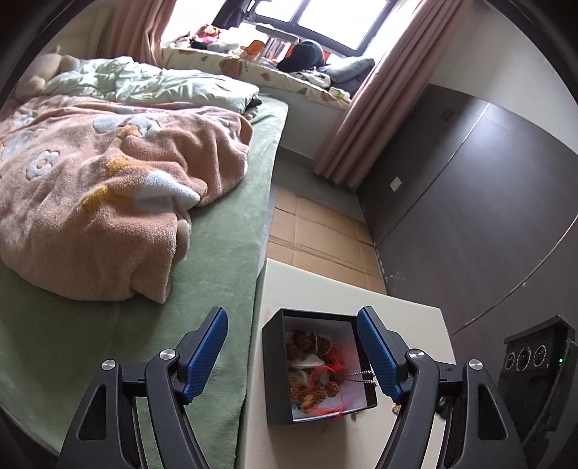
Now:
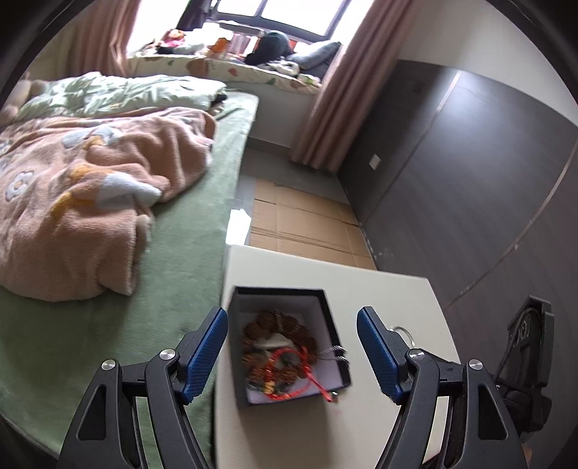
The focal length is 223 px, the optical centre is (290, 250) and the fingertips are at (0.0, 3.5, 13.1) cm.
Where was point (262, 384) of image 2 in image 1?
[299, 403]
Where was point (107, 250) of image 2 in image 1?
[146, 255]
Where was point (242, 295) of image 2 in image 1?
[287, 317]
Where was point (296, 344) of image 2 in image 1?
[327, 365]
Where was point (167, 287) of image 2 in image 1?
[203, 298]
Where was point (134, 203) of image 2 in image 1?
[173, 206]
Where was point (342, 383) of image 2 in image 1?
[367, 404]
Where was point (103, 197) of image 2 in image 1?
[143, 196]
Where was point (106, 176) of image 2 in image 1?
[147, 174]
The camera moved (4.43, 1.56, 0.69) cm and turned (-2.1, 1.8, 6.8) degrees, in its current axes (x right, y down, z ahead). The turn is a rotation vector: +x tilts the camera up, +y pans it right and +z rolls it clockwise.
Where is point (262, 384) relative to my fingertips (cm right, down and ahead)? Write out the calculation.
In image 1: (299, 403)
Lens distortion: too large to triangulate
Estimated depth ≈ 18.9 cm
Right of the camera ≈ -2.8 cm
Down from the camera ≈ 13.2 cm
Offset = (right, down, depth) − fingertips = (-2.8, 13.2, 18.9) − (0.0, 3.5, 13.1) = (-2.8, 9.7, 5.8) cm
Between the fingers? no
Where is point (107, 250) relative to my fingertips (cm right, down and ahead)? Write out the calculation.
In image 1: (146, 255)
Lens distortion: too large to triangulate
Estimated depth ≈ 17.0 cm
Right of the camera ≈ -18.8 cm
Down from the camera ≈ 0.0 cm
Offset = (right, down, depth) − fingertips = (-18.8, 0.0, 17.0) − (0.0, 3.5, 13.1) = (-18.8, -3.5, 3.9) cm
Between the fingers? no
